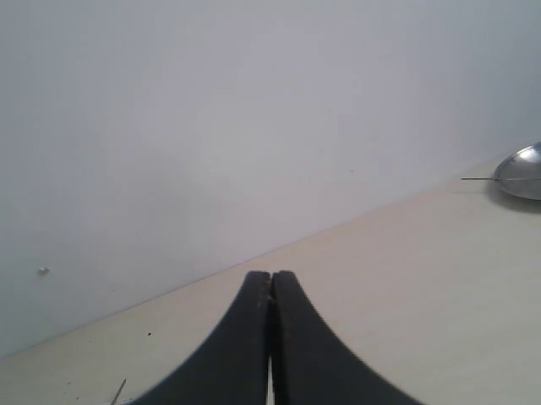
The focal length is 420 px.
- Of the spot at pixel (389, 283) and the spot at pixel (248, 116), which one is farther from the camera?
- the spot at pixel (248, 116)
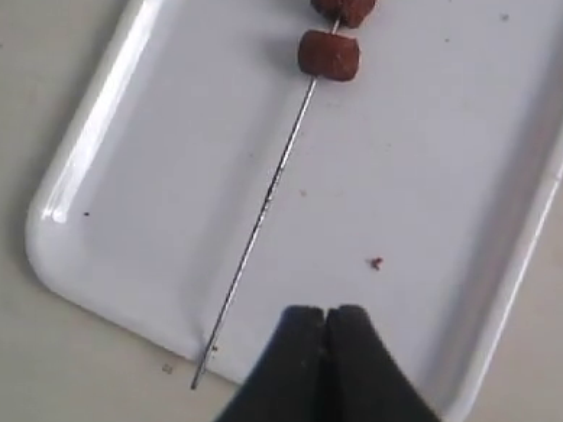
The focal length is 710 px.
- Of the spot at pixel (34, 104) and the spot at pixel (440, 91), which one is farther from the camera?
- the spot at pixel (34, 104)
